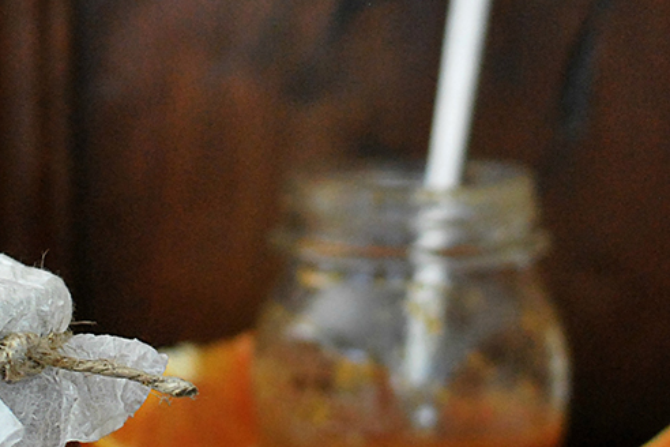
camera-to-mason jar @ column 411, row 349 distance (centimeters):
54.5
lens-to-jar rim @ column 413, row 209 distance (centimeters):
54.7
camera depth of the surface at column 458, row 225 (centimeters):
54.8
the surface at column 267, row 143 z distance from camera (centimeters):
62.0
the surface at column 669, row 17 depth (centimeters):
60.0
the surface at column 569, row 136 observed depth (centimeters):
61.2
